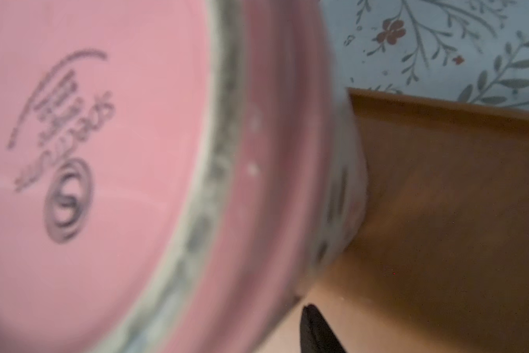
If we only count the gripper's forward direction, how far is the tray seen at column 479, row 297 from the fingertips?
9 mm
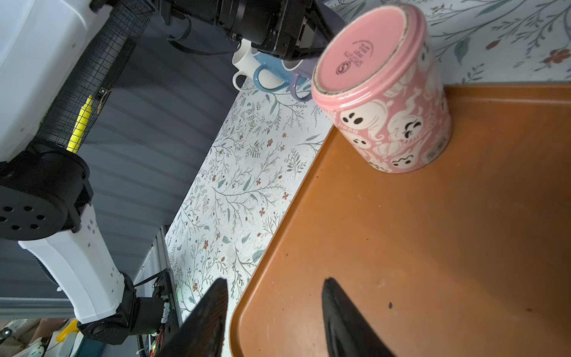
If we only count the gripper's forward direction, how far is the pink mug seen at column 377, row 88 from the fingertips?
76 mm
